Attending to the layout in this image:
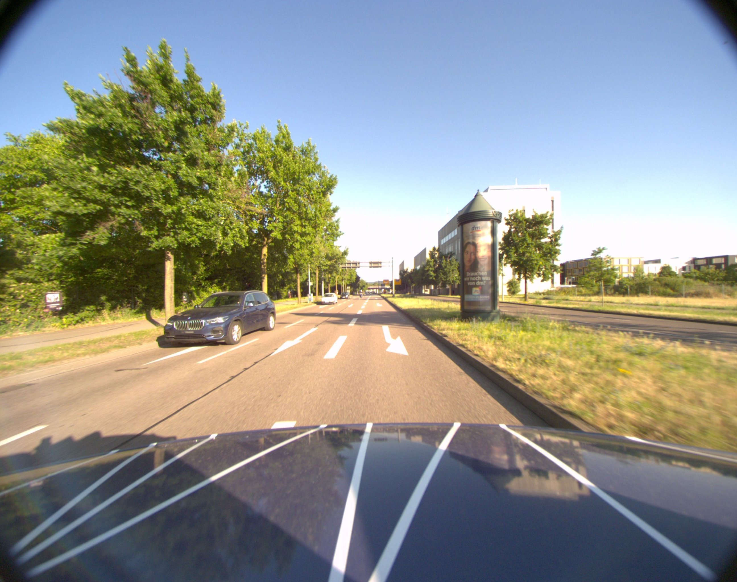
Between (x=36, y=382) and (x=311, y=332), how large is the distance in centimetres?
709

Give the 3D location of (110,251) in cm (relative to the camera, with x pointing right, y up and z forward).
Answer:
(-1282, 210, 1280)

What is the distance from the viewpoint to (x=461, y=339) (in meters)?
7.31

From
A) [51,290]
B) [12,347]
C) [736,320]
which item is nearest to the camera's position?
[12,347]

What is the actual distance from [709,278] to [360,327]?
86.2 m

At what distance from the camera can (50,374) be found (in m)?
5.78

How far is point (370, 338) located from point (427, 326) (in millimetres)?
2506

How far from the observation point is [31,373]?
5810mm

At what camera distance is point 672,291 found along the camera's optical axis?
141 ft

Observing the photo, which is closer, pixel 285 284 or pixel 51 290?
pixel 51 290

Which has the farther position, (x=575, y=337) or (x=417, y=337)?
(x=417, y=337)

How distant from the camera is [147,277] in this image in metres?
16.0

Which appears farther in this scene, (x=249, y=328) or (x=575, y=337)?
(x=249, y=328)

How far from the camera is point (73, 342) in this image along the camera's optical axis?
9417mm

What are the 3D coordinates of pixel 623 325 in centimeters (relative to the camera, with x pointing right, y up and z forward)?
(1185, -146, 1210)

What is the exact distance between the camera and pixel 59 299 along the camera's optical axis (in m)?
11.3

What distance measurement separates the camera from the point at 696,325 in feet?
40.5

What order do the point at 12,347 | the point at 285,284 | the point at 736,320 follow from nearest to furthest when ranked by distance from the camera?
the point at 12,347 < the point at 736,320 < the point at 285,284

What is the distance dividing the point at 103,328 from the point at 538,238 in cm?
3750

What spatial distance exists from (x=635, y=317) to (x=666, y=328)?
20.2 ft

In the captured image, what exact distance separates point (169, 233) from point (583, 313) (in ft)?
82.7

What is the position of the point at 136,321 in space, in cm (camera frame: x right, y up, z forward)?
(-1310, -157, 1451)

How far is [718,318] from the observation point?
514 inches
